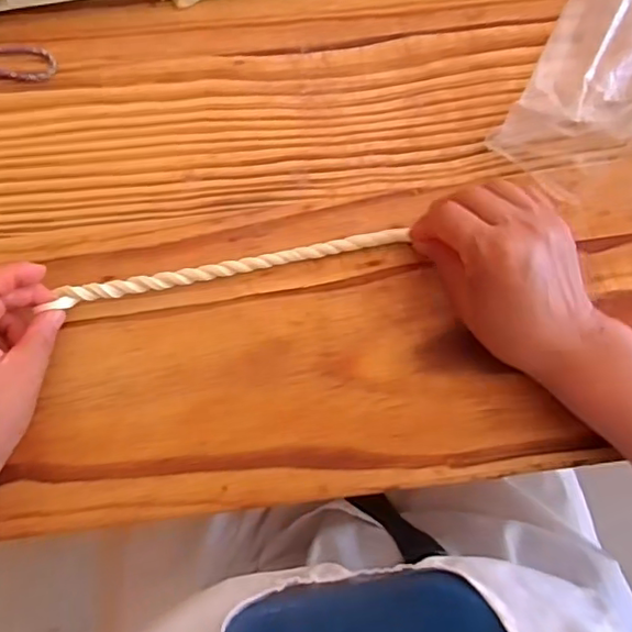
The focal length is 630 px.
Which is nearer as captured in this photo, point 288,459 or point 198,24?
point 288,459

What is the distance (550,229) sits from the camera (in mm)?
366

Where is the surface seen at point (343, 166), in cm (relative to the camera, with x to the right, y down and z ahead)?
(1.4, -10.2, 42.4)

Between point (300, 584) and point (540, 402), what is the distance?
17.9 centimetres

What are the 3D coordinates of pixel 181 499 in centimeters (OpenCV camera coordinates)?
(-8.2, 10.6, 36.8)

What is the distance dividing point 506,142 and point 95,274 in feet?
0.92

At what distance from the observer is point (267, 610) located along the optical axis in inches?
11.82

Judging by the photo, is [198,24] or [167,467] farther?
[198,24]

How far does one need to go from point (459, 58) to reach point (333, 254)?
0.553 ft

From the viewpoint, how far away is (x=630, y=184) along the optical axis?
430 mm

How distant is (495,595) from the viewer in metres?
0.29

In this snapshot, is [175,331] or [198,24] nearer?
[175,331]

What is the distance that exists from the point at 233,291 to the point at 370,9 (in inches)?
8.76

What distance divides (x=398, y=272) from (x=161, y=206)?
6.30 inches

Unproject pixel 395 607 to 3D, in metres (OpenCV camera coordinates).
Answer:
(0.030, 0.125, 0.292)

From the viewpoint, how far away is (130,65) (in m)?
0.41

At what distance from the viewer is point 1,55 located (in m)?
0.40

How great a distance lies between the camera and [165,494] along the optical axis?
0.37 metres

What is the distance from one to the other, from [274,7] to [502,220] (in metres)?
0.22

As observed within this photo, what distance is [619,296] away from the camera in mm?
424

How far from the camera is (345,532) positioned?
0.45 m
